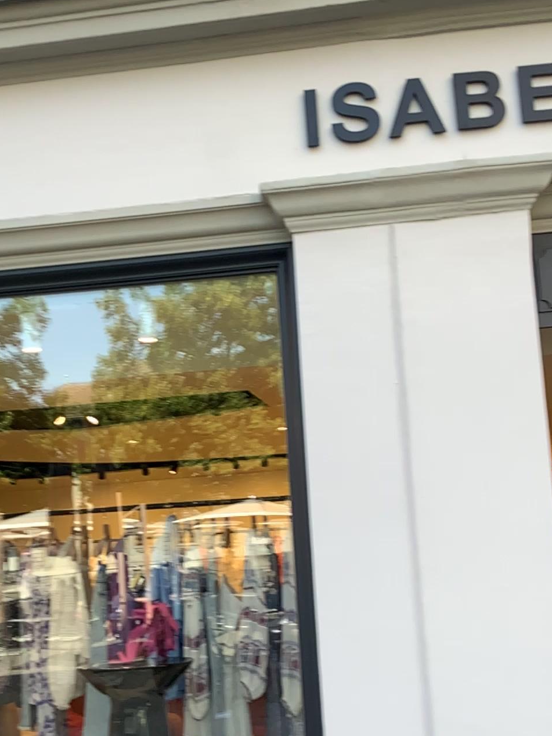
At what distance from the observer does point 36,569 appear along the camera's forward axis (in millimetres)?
3841

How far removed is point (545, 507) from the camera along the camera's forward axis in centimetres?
266

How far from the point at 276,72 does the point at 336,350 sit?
3.02 feet

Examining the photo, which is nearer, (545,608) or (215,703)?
(545,608)

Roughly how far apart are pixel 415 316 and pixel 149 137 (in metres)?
1.02

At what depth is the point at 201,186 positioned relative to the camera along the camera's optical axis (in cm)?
293

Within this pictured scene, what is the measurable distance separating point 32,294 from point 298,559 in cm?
126

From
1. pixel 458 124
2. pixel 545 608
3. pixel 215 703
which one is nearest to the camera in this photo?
pixel 545 608

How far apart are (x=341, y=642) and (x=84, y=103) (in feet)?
6.16

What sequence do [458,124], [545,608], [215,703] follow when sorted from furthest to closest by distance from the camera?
[215,703]
[458,124]
[545,608]

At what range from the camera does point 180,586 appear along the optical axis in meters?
3.80

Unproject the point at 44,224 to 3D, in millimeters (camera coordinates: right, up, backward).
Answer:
(-737, 456, -2981)

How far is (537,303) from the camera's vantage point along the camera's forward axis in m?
3.02

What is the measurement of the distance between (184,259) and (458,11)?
113 centimetres

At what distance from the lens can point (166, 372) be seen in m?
3.92

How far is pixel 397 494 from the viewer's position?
268 cm

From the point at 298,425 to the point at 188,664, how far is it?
145cm

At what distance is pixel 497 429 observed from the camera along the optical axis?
270 cm

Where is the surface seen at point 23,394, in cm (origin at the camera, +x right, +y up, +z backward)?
(-103, -11, -375)

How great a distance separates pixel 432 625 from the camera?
8.57ft

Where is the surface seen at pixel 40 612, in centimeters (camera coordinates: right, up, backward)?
(-98, -102, -381)

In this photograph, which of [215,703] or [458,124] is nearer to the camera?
[458,124]
